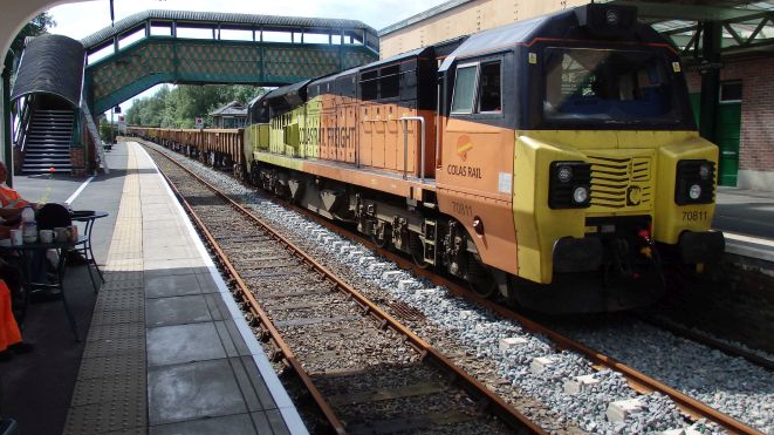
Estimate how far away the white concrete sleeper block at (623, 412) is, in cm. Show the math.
Edges: (606, 414), (644, 406)
Physical span ≈ 30.4 cm
Span in the image = √((644 - 606)² + (414 - 406)²) = 39 px
Focal length ≈ 640 px
Depth = focal length × physical span / span in the image = 640 × 30.4 / 39 = 498.9 cm
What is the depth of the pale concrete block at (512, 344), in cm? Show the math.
Edges: (499, 345), (528, 340)
Physical span ≈ 28.7 cm
Span in the image = √((528 - 499)² + (345 - 340)²) = 29 px
Depth = focal length × physical span / span in the image = 640 × 28.7 / 29 = 633.4 cm
